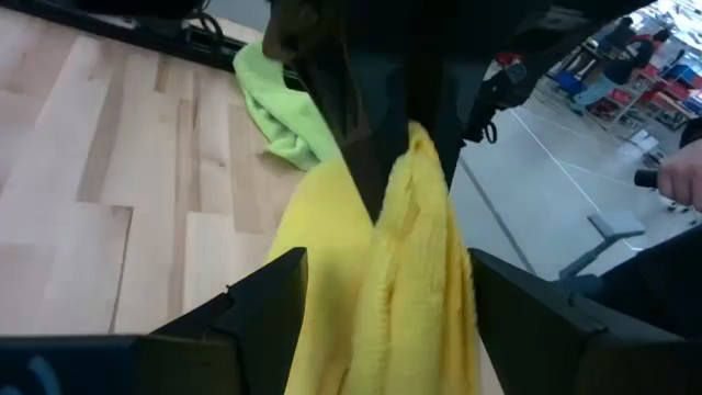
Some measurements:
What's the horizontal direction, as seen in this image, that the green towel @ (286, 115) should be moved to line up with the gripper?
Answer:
right
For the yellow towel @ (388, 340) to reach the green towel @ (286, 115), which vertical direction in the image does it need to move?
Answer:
up
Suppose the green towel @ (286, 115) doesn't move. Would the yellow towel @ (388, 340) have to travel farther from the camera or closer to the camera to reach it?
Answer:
farther
